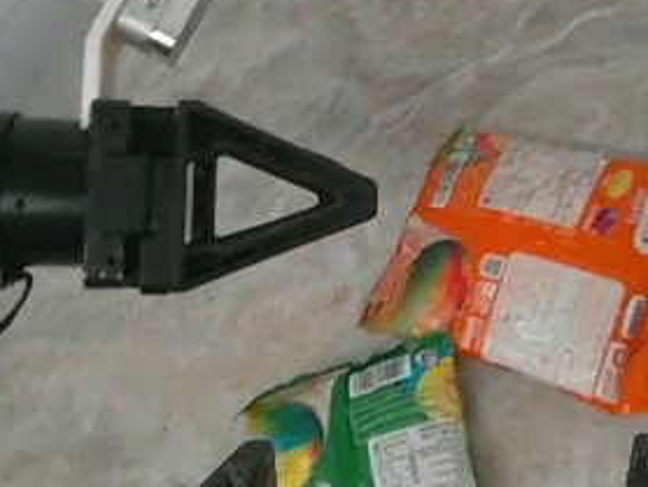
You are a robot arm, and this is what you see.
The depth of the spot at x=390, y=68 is 0.616 m.
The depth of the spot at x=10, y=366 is 0.681 m.
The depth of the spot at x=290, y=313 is 0.572 m.
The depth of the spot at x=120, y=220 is 0.315 m.
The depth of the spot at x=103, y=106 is 0.316 m.
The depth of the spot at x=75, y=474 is 0.607 m.
